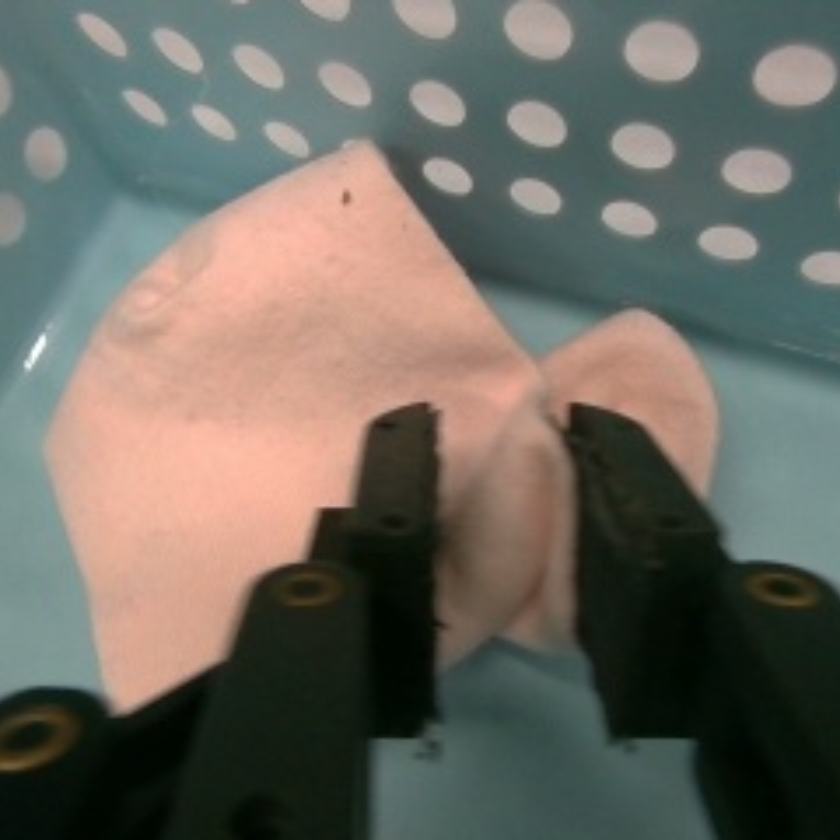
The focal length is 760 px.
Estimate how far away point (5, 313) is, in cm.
14.0
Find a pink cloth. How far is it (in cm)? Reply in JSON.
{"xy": [306, 320], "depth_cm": 10.1}
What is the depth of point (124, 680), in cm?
10.0
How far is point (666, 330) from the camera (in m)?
0.108
